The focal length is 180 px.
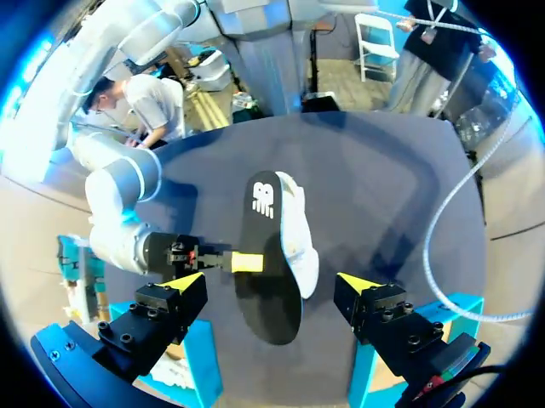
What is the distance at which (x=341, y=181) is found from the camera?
0.455 metres

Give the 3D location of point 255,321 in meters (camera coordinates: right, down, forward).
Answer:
(-0.021, 0.156, 0.212)

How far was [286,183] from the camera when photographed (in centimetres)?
37.3

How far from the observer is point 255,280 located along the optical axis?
0.739 feet

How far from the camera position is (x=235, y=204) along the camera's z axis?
49.8cm

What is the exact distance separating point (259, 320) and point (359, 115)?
630 mm

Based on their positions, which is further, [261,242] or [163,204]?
[163,204]

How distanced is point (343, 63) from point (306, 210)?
232.0cm

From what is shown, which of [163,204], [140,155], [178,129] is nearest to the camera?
[140,155]

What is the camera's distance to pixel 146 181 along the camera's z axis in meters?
0.293

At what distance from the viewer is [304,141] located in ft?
1.661

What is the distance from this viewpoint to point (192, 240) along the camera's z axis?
0.239 meters

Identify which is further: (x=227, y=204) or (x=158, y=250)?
(x=227, y=204)

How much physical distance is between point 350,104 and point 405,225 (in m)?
1.489

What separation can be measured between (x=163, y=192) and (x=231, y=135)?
1.049ft

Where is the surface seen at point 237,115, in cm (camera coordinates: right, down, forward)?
(-24.3, -66.4, 114.9)

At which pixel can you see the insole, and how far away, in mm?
(266,256), 231 mm

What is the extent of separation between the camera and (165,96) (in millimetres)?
765
